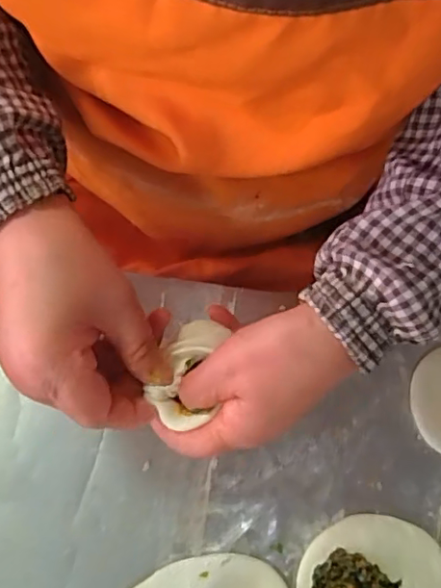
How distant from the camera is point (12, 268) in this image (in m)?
0.29

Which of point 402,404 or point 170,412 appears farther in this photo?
point 402,404

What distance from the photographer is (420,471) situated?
0.36 meters

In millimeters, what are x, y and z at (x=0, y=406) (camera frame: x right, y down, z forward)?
(-145, 75, 388)

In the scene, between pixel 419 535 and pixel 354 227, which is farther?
pixel 419 535

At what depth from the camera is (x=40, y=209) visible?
29.2 cm

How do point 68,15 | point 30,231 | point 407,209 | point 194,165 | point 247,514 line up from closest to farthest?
point 68,15
point 407,209
point 30,231
point 194,165
point 247,514

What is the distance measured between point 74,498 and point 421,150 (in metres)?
0.29

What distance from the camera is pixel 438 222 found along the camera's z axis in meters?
0.27

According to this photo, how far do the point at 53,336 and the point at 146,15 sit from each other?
14.5 cm

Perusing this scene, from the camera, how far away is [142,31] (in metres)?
0.23

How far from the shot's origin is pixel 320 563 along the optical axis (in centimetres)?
34.3

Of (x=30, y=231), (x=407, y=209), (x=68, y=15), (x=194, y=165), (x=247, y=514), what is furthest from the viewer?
(x=247, y=514)

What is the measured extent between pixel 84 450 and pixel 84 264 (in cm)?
14.6

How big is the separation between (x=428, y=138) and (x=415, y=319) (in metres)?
0.10

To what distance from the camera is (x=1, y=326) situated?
29.1cm

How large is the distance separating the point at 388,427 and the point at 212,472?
0.12 metres

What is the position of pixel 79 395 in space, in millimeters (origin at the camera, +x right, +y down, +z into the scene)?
(-66, 48, 275)

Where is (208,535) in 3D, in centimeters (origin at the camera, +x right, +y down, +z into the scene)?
(-0.7, 15.1, 35.7)

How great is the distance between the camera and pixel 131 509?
36.4 centimetres

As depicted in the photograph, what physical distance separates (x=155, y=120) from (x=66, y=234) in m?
0.08

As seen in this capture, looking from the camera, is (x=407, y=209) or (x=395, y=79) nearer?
(x=395, y=79)

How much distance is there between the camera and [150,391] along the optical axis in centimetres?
30.5
